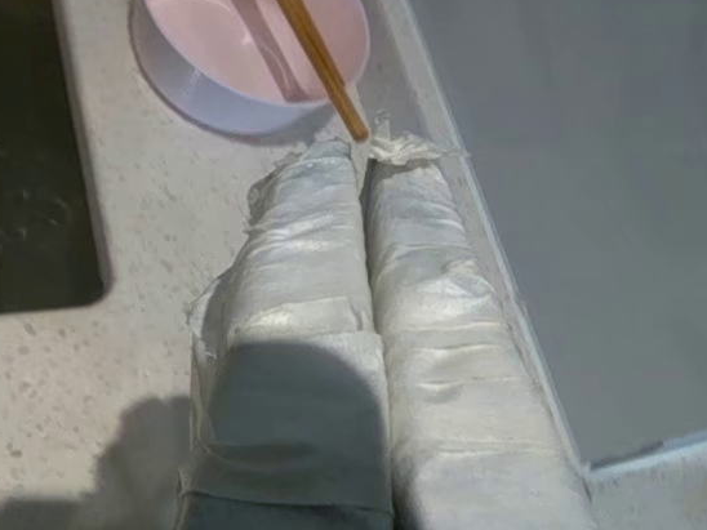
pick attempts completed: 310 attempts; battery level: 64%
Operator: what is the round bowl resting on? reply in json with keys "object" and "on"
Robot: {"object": "bowl", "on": "speckled countertop"}
Operator: Give me the depth of the pink bowl at column 249, row 38.
Robot: Roughly 17.1 in from the viewpoint.
Operator: Depth estimate for the spot at pixel column 94, row 85, please.
Robot: 15.2 in, roughly.
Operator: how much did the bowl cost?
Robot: i can't tell the bowl's price from a photo.
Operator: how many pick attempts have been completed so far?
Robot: 310 pick attempts have been completed.
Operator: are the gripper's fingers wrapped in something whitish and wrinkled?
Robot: yes, both fingers are wrapped in a wrinkled whitish material.
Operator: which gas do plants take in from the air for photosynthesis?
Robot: carbon dioxide
